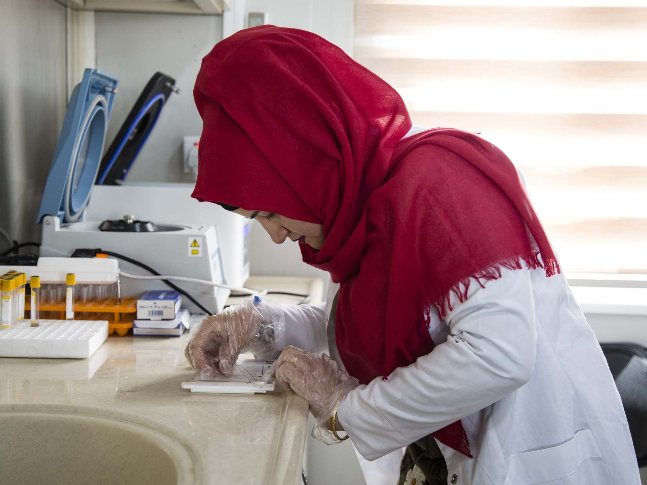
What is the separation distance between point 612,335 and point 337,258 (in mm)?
1405

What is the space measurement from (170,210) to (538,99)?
1280mm

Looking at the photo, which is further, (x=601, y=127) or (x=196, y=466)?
(x=601, y=127)

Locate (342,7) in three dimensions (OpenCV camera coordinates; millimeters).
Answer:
(63, -776, 1719)

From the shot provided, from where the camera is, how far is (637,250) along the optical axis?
185 centimetres

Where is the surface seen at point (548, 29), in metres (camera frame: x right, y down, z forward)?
(0.76, -0.72, 1.76)

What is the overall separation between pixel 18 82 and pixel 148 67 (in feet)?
1.41

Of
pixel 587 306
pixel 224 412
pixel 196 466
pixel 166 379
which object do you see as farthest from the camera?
pixel 587 306

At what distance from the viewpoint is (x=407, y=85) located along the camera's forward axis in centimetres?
179

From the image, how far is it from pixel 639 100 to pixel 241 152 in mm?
1642

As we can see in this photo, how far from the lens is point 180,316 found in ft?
3.60

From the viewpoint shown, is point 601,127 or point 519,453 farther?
point 601,127

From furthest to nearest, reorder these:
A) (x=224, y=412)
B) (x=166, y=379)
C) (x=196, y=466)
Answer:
(x=166, y=379) > (x=224, y=412) > (x=196, y=466)

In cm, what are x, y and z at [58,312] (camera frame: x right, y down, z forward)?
(-55, 15, 108)

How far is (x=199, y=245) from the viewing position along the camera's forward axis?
1.15 metres

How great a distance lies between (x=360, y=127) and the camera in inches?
28.2

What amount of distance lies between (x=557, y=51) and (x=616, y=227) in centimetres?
64

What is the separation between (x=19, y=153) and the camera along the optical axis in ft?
4.31

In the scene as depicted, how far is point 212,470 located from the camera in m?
0.55

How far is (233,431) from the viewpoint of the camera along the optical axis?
2.11 ft

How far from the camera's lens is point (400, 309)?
2.25 feet

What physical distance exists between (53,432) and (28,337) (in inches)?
10.4

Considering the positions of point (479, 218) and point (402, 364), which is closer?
point (479, 218)
